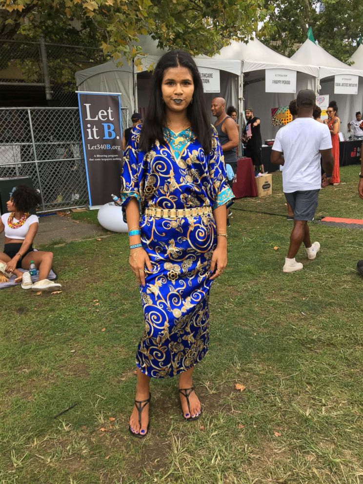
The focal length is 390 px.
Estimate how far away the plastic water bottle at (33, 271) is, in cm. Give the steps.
Opposite edges: (30, 261), (36, 280)
Actual span ≈ 23.2 cm
Span in the image = √((36 - 30)² + (280 - 261)²) = 20 px
Distance = focal length × actual span / span in the image = 390 × 23.2 / 20 = 452.4 cm
